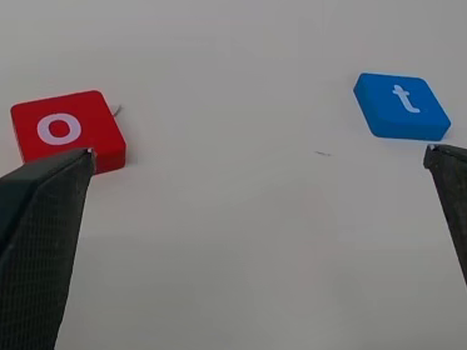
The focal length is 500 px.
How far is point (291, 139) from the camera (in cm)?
19.6
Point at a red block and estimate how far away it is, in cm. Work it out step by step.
Pixel: (55, 124)
Opposite edges: (19, 145), (118, 128)
Size in pixels = √((118 − 19)² + (145 − 128)²) = 100 px
True size ≈ 3.3 cm
Distance = focal length × true size / size in pixels = 500 × 3.3 / 100 = 16.5 cm
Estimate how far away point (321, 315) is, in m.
0.137
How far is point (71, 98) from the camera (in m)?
0.179
